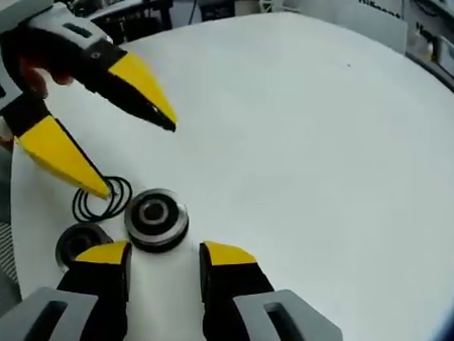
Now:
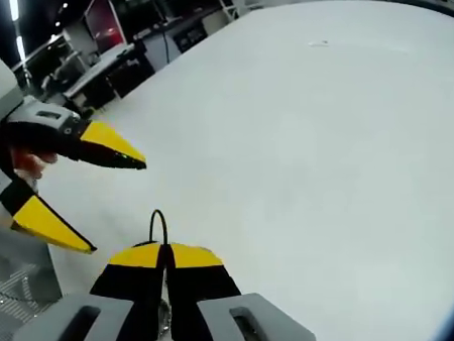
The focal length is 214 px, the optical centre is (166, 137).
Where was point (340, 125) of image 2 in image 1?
[341, 141]
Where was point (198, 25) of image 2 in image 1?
[229, 5]
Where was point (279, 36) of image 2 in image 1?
[307, 43]
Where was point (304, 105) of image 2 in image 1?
[312, 109]
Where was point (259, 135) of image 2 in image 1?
[261, 118]
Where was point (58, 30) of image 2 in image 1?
out of view
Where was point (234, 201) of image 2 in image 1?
[219, 169]
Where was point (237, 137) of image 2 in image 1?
[239, 111]
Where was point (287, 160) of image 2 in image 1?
[281, 150]
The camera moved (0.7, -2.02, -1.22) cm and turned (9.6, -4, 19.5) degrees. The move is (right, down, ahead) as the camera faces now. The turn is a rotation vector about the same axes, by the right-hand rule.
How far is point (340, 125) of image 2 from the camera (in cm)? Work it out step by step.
In image 1: (341, 141)
Lens distortion: too large to triangulate
Depth by eye ≈ 17.3 cm
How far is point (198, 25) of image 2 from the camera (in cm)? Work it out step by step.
In image 1: (229, 5)
Lens distortion: too large to triangulate
Depth by eye ≈ 201.9 cm
